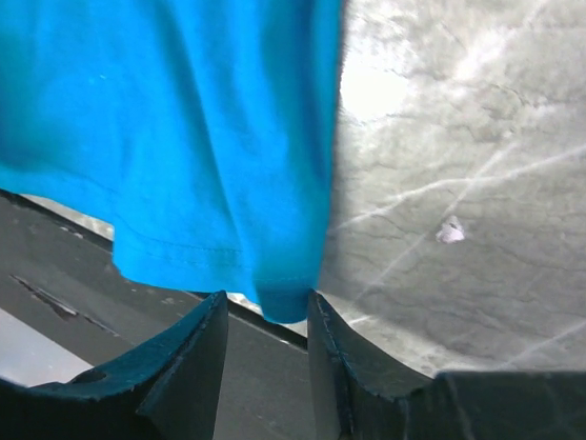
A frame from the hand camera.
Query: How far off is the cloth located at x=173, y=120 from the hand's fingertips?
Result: 7.0 centimetres.
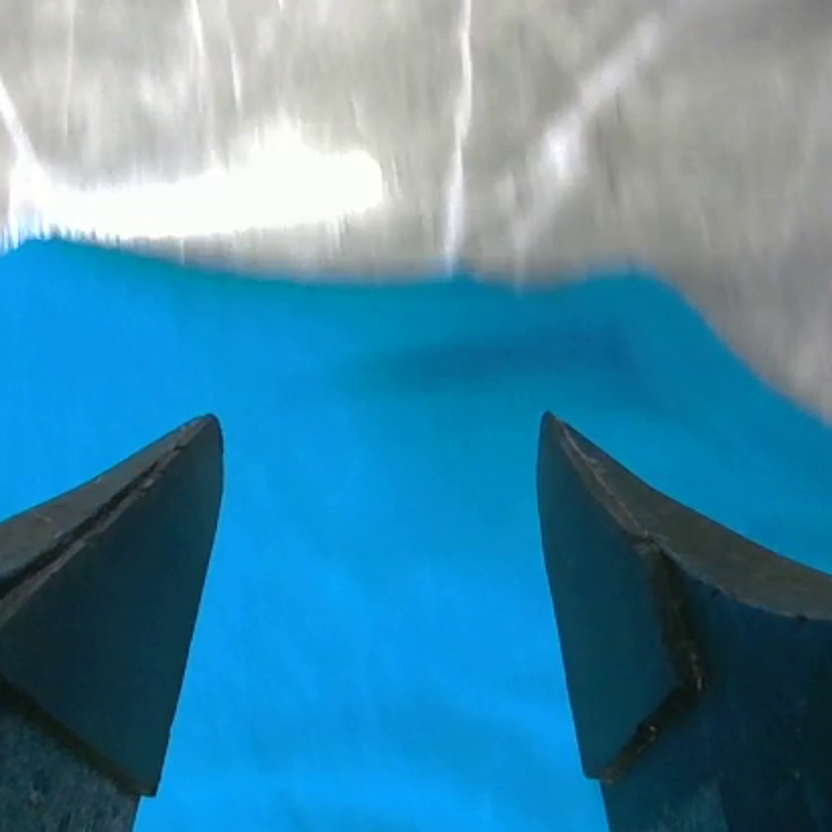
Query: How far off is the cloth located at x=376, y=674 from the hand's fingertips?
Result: 13.1 centimetres.
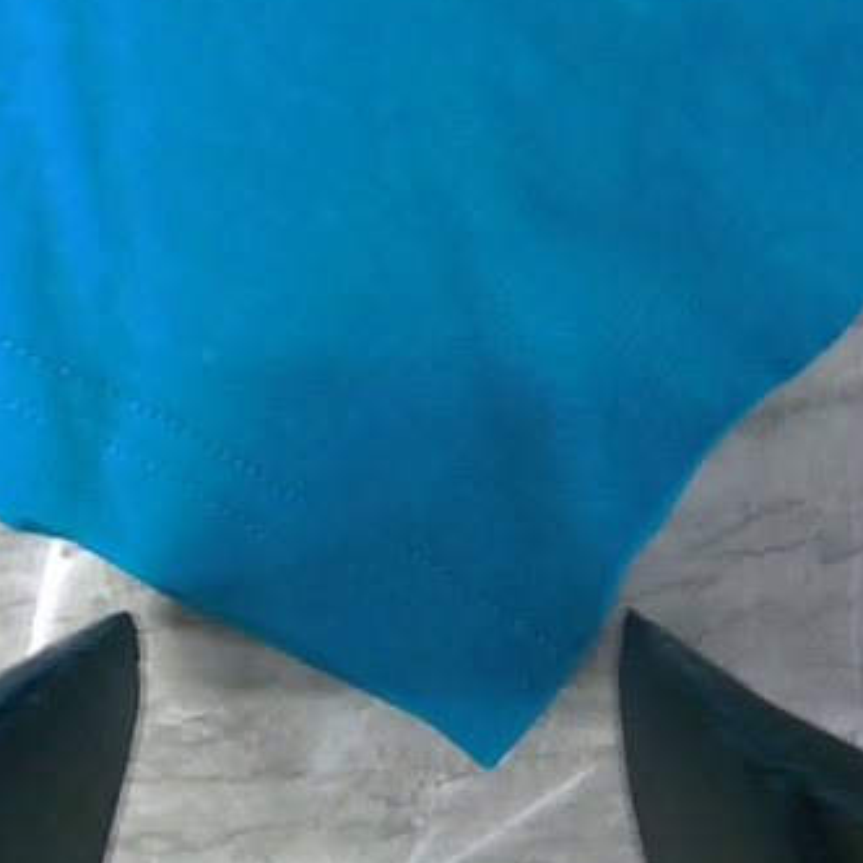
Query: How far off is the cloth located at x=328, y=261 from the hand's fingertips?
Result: 5.5 centimetres.
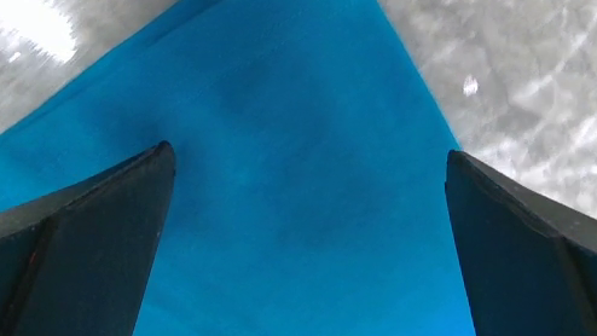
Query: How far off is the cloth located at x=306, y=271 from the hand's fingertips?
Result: 6.6 centimetres.
